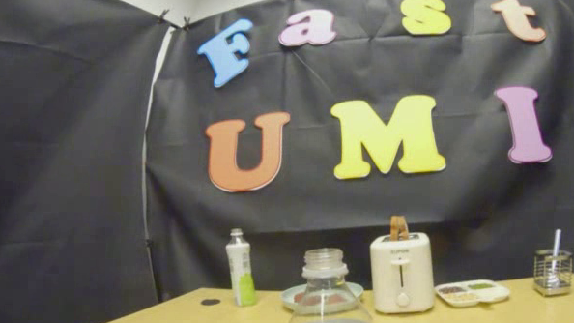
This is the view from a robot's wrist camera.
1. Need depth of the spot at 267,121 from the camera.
About 106.8 centimetres.
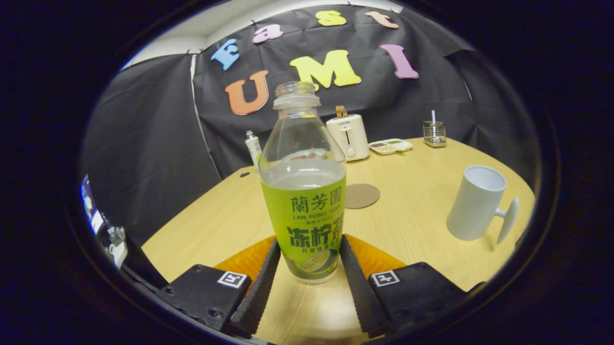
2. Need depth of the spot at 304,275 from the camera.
About 11.9 centimetres.
